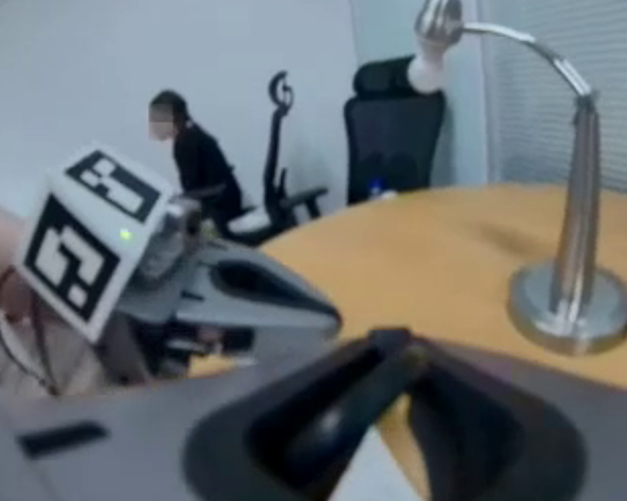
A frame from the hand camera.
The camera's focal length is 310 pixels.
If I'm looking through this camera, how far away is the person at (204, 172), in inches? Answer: About 59.9 inches.
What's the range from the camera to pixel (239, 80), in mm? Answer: About 1803 millimeters.
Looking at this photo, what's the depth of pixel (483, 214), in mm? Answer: About 569 millimeters.
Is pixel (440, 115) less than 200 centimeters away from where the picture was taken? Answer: Yes.
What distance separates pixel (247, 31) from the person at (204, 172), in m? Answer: About 0.997 meters.
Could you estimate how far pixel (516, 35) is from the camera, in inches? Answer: About 8.1 inches.
